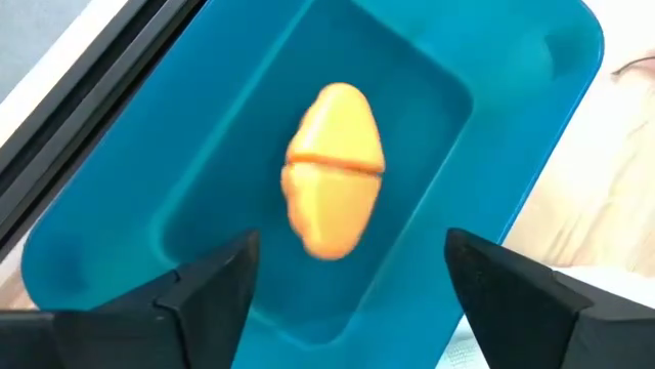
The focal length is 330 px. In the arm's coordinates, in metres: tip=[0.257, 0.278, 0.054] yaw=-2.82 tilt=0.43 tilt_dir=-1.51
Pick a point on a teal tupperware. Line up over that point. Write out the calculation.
Teal tupperware: at (155, 206)
Where the gripper would land: (346, 238)
Offset right in the image ~ -0.087 m
Offset up in the image ~ 0.013 m
Image right, in the arm's axes = (cos(yaw), sin(yaw)) = (cos(-2.82), sin(-2.82)) = (-0.949, -0.316)
Image up, in the arm's axes = (-sin(yaw), cos(yaw)) = (0.316, -0.949)
Move = offset right * image right + offset up * image up = -0.087 * (-0.949, -0.316) + 0.013 * (0.316, -0.949) = (0.087, 0.015) m
Goal = tip + move = (0.257, 0.278) + (0.087, 0.015) = (0.344, 0.293) m
Length of the move = sqrt(0.087**2 + 0.015**2) = 0.088 m
Lined up to begin with (within 0.02 m)? 0.088 >= 0.02, so no
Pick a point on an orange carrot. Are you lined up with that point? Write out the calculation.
Orange carrot: at (333, 169)
Where the gripper would land: (346, 238)
Offset right in the image ~ -0.007 m
Offset up in the image ~ 0.028 m
Image right, in the arm's axes = (cos(yaw), sin(yaw)) = (cos(-2.82), sin(-2.82)) = (-0.949, -0.316)
Image up, in the arm's axes = (-sin(yaw), cos(yaw)) = (0.316, -0.949)
Move = offset right * image right + offset up * image up = -0.007 * (-0.949, -0.316) + 0.028 * (0.316, -0.949) = (0.015, -0.024) m
Goal = tip + move = (0.257, 0.278) + (0.015, -0.024) = (0.272, 0.254) m
Length of the move = sqrt(0.015**2 + (-0.024)**2) = 0.028 m
Lined up (within 0.02 m)? 0.028 >= 0.02, so no
